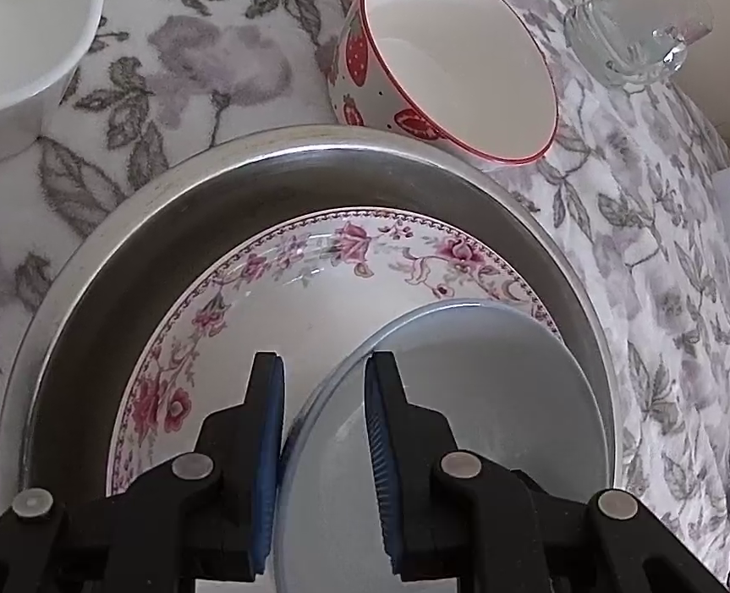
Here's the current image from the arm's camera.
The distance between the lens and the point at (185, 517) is 7.0 centimeters.
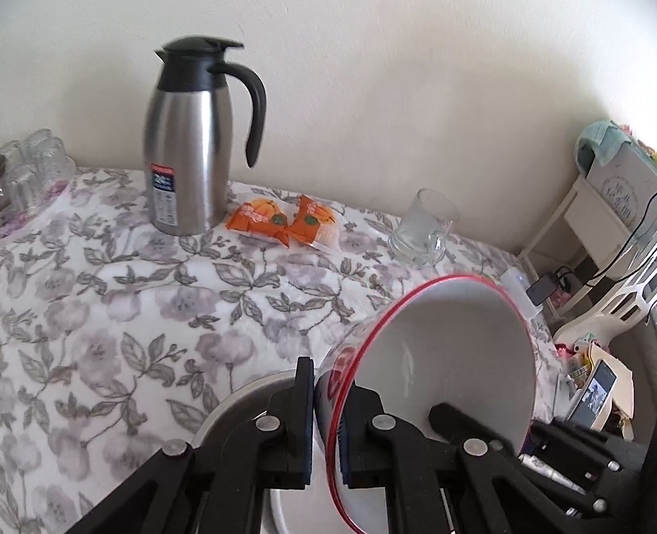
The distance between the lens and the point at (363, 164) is 54.4 centimeters.
